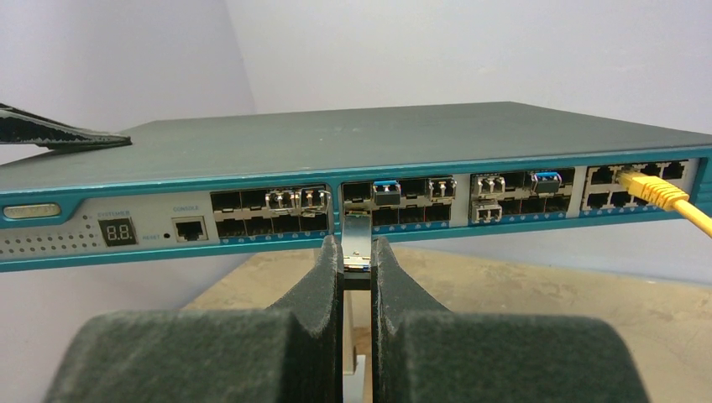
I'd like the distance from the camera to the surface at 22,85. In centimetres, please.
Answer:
46.4 centimeters
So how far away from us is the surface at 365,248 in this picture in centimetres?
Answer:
13.9 centimeters
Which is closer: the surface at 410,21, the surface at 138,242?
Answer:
the surface at 138,242
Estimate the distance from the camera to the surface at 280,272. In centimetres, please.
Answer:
70.4 centimeters
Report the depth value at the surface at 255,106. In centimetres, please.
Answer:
79.9 centimeters
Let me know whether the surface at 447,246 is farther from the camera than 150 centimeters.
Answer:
no
